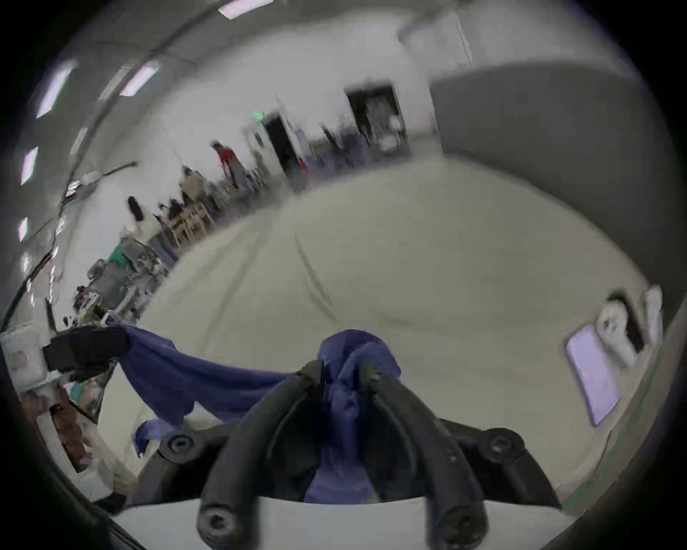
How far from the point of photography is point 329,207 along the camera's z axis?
2.803 feet

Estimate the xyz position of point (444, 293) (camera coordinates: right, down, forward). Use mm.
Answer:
(196, 36, 361)

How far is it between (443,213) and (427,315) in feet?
1.29

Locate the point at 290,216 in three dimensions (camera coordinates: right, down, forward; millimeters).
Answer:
(-253, -278, 912)

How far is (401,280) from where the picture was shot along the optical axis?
420 millimetres

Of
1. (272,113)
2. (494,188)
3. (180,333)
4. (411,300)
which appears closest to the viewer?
(411,300)

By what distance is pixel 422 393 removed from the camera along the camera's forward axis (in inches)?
9.62

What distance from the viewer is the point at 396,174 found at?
1.03m

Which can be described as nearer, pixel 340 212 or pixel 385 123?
pixel 340 212

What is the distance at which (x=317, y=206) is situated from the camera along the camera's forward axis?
914mm

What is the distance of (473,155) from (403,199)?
0.62 meters

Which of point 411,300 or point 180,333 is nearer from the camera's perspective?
point 411,300

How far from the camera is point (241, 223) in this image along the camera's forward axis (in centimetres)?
110.2

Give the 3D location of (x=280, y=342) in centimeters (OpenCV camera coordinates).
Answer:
(-12.6, 13.4, 38.2)

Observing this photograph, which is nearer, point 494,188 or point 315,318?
point 315,318

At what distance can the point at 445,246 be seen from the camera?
0.46 m

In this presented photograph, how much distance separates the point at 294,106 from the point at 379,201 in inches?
258.24

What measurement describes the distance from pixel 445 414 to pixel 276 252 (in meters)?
0.64

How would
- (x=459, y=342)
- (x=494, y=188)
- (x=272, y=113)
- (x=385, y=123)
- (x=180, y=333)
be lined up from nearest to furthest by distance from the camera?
(x=459, y=342) → (x=180, y=333) → (x=494, y=188) → (x=385, y=123) → (x=272, y=113)

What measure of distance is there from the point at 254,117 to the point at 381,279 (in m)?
7.28

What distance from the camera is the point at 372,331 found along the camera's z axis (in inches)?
13.73

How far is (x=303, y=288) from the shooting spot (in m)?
0.49

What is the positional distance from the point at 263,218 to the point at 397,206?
72.3cm
